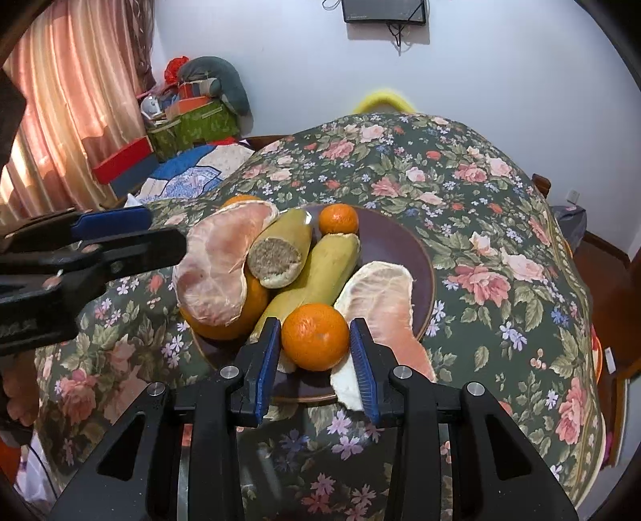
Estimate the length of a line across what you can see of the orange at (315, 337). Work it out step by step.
Physical size ≈ 3.3 cm
Opposite edges: (315, 303), (315, 370)
Apparent size = 370 − 303 = 67 px
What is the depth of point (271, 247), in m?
0.140
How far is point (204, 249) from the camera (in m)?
0.131
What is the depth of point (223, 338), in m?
0.153
